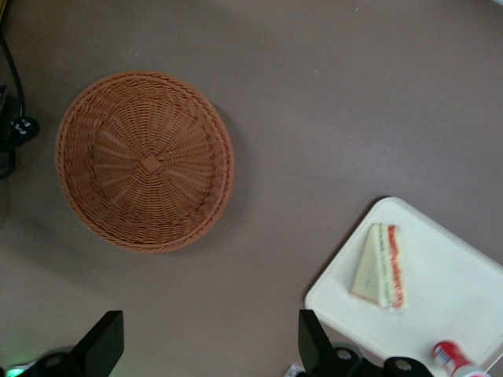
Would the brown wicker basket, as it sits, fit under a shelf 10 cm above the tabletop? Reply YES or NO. YES
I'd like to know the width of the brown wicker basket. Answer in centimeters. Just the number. 28.9
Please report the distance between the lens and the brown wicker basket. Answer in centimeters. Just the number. 52.2
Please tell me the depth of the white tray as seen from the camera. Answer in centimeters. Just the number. 55.3
